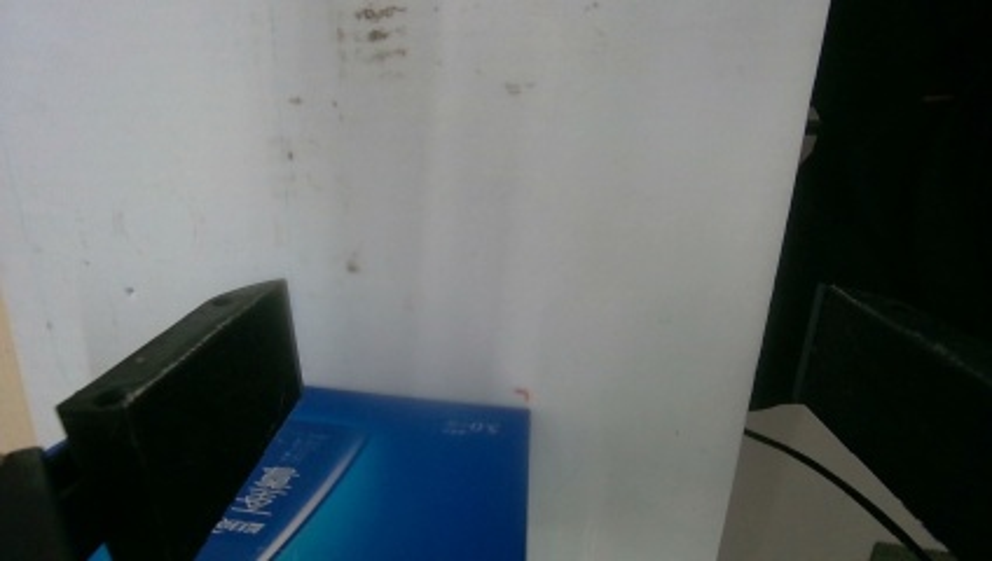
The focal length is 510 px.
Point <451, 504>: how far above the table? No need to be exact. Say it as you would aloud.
Ninety-nine millimetres
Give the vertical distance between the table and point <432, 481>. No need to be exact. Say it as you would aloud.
Eighty-four millimetres
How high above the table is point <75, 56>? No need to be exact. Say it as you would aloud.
Zero millimetres
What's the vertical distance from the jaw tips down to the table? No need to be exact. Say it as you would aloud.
One hundred ninety-four millimetres
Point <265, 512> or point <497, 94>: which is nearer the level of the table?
Point <497, 94>
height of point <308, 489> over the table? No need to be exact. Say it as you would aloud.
One hundred millimetres
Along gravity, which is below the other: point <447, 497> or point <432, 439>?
Point <432, 439>
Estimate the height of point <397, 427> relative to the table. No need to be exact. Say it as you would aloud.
Thirty-nine millimetres
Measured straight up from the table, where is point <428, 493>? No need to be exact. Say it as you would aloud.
Ninety-two millimetres
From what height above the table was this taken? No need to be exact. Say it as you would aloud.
Three hundred two millimetres
